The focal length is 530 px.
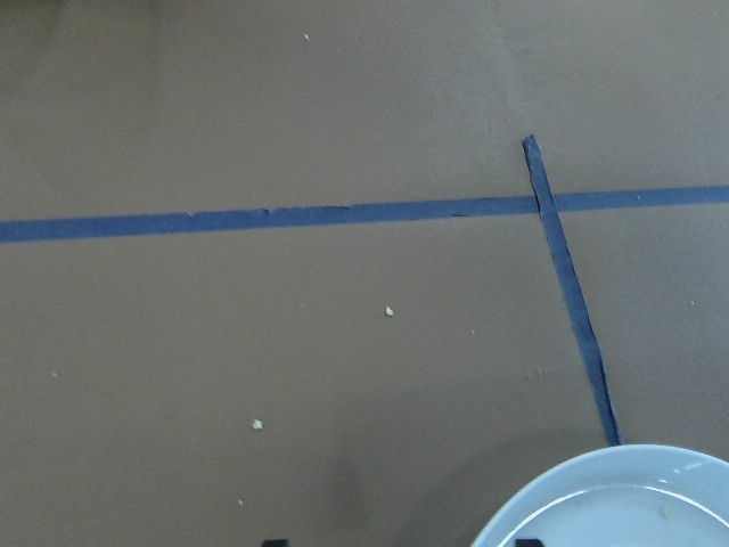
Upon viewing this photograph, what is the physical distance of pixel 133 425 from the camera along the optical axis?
194mm

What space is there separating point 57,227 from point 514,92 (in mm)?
232

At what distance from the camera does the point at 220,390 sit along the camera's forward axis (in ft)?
0.67

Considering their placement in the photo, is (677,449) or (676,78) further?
(676,78)

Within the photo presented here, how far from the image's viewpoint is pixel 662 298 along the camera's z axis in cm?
25.5

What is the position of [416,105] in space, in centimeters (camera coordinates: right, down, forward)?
(2.6, -8.8, 27.2)

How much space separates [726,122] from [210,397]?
1.048 ft

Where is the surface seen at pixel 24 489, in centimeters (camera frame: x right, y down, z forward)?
(-11.7, 7.3, 18.1)

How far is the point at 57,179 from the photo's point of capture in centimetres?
22.4

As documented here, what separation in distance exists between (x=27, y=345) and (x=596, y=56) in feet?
1.06

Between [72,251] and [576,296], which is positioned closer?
[72,251]

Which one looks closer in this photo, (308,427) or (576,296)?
(308,427)

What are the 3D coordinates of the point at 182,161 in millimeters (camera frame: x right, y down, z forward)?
(-82, -52, 237)

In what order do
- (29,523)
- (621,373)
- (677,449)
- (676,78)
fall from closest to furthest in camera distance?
1. (29,523)
2. (677,449)
3. (621,373)
4. (676,78)

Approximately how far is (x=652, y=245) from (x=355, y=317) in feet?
0.51

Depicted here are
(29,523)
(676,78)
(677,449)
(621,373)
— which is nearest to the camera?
(29,523)

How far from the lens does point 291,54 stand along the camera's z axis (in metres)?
0.27

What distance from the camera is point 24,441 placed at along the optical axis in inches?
7.33

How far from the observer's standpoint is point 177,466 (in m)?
0.19

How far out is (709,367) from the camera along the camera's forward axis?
0.806 ft

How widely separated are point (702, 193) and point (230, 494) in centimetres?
27.7

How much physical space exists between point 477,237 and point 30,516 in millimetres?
206

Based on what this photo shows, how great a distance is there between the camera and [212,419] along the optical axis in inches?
7.86
